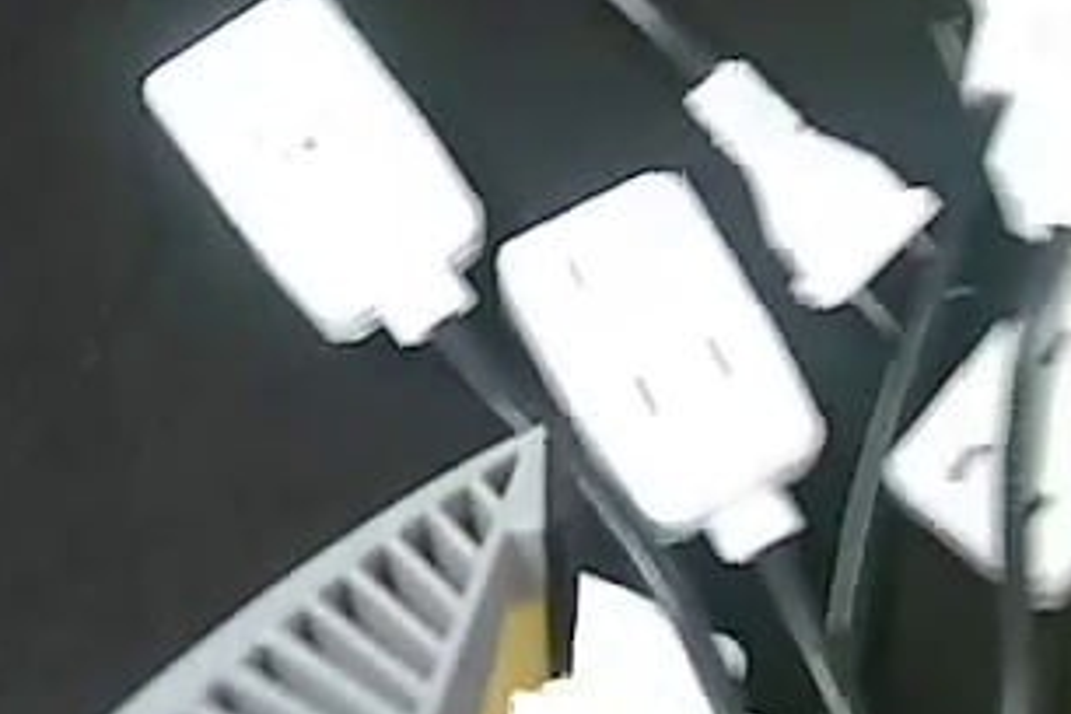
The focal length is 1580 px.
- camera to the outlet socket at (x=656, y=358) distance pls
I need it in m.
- 0.222 meters.
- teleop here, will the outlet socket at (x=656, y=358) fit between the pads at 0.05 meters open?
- Yep.
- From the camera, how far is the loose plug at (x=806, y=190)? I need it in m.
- 0.238 meters.
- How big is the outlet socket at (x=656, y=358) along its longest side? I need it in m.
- 0.056 meters.
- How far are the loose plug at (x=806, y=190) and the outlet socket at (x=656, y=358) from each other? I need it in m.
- 0.037 meters.
